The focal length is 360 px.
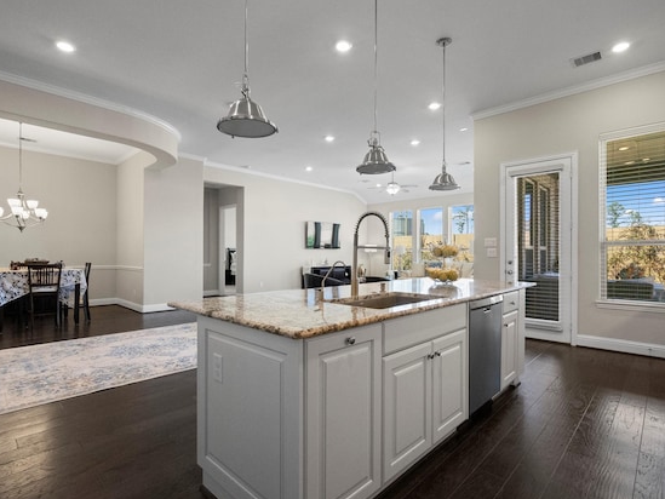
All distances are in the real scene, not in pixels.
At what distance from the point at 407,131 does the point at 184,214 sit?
4497 millimetres

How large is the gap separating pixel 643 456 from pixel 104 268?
8.68 metres

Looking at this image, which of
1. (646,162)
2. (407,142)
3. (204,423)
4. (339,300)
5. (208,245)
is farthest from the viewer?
(208,245)

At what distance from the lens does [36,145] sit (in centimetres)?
670

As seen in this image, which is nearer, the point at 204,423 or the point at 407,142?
the point at 204,423

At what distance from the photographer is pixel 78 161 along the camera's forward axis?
7341mm

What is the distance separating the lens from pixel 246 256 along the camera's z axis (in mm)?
8535

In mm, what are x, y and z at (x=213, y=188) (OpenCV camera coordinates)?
(-3075, -1585, 9308)

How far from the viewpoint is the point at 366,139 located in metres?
6.10

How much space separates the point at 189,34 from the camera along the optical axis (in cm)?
318

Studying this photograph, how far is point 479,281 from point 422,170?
17.6ft

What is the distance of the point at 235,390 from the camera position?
1.53m

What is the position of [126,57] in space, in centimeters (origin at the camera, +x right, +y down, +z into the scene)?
(-203, -190, 355)

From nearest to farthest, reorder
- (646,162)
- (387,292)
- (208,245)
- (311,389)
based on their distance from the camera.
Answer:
(311,389), (387,292), (646,162), (208,245)

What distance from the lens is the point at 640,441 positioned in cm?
213

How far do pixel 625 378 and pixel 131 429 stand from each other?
13.1 ft

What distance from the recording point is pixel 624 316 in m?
3.90

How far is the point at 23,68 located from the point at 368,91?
3677mm

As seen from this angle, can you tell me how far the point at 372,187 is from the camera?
1036cm

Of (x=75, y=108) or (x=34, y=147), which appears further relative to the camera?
(x=34, y=147)

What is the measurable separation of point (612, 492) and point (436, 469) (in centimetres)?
81

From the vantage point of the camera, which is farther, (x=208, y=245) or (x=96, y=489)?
(x=208, y=245)

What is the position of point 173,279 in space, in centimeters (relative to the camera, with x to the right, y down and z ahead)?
(-306, 57, 694)
